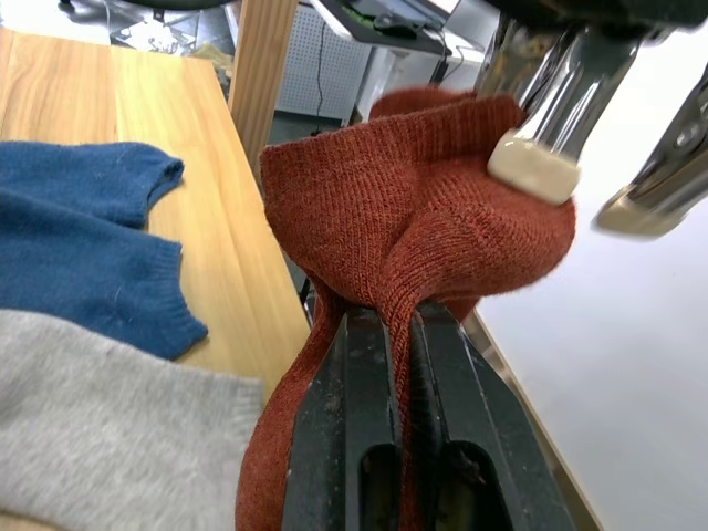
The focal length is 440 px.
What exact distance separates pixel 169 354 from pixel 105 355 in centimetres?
3.2

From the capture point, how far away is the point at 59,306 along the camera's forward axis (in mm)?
234

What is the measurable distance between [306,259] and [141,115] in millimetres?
395

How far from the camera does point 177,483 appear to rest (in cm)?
19.8

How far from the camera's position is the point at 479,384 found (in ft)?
0.22

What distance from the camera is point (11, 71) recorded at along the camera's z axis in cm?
40.0

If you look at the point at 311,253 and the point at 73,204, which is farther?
the point at 73,204

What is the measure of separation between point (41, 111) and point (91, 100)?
0.05m

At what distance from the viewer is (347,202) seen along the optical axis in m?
0.10

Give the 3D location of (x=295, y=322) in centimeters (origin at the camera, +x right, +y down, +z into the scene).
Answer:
(-4.0, 4.1, 29.3)

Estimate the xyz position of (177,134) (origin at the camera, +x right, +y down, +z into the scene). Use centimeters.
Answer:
(-16.7, -12.0, 40.2)

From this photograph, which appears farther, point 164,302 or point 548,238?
point 164,302

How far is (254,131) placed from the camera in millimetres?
488

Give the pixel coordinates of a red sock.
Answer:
(408, 238)

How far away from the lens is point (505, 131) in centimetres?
10.2

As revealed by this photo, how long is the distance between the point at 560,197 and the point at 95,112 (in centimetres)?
43.1

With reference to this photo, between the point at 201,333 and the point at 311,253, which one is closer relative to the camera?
the point at 311,253

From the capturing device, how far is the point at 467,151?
0.10 m
